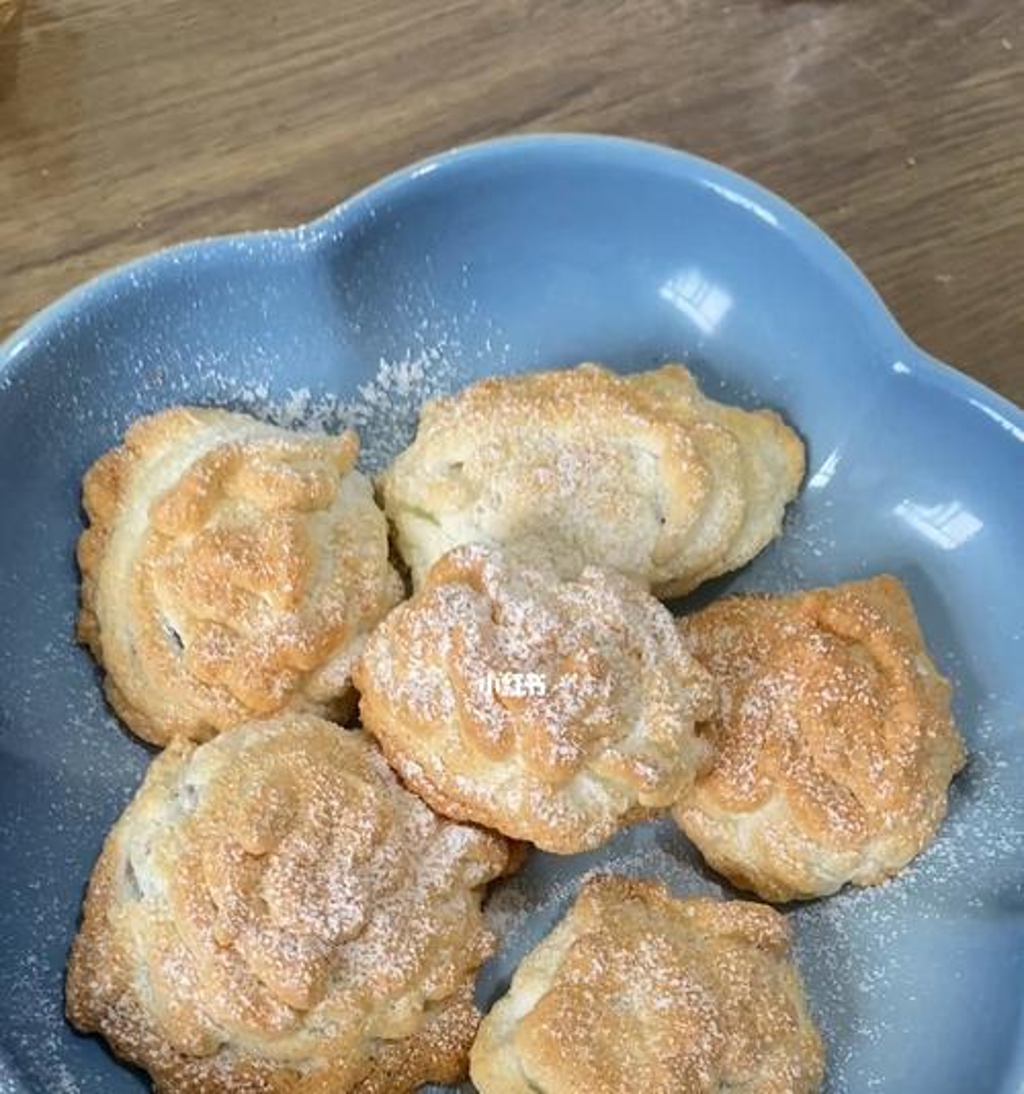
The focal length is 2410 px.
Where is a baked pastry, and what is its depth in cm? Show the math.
Pixel: (594, 476)
Edges: (386, 472), (799, 480)
Size in the image = √((799 − 386)² + (480 − 472)²) = 413 px
Real size ≈ 7.2 cm
Distance from the camera = focal length × real size ÷ size in the image = 2410 × 7.2 ÷ 413 = 42.0 cm
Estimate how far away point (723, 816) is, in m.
0.414
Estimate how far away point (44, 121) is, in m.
0.489
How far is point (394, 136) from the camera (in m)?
0.495
